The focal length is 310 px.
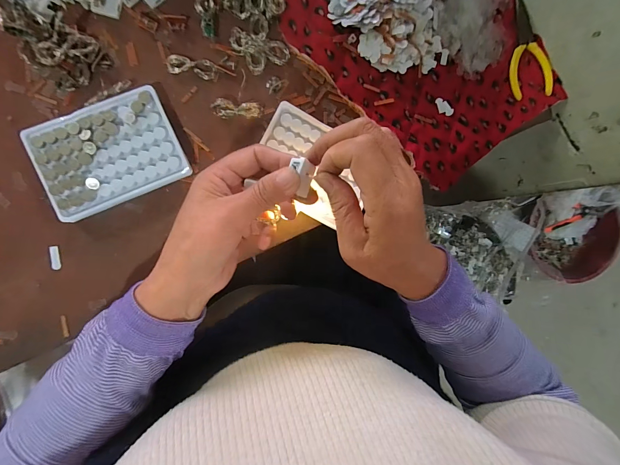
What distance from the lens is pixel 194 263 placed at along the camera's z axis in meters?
0.221

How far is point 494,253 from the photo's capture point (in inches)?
35.59

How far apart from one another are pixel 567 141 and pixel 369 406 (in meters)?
0.413

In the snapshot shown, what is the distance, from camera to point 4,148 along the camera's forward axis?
0.991 feet

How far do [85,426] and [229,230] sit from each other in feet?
0.631

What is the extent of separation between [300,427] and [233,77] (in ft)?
1.089

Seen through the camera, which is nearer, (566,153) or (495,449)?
(495,449)

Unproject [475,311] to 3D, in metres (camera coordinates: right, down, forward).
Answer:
(0.141, 0.067, 0.260)

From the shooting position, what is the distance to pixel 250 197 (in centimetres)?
22.2

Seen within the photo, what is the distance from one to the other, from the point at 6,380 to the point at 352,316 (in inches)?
14.43

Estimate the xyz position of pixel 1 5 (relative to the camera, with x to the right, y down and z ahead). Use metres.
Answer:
(-0.295, -0.217, 0.292)

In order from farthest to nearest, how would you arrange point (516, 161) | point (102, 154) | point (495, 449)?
1. point (516, 161)
2. point (102, 154)
3. point (495, 449)

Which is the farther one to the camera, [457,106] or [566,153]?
[566,153]

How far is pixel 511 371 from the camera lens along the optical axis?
0.957ft

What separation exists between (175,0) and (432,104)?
0.981 feet

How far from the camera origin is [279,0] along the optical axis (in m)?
0.309

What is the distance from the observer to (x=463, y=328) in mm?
266

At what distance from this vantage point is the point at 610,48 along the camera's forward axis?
0.312 meters

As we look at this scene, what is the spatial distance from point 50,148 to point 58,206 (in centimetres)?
5.6

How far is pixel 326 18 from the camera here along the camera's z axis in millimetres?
331

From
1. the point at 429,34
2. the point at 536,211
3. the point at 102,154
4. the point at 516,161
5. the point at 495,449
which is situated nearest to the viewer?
the point at 495,449

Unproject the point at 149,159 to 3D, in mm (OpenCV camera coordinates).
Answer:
(-161, -74, 307)
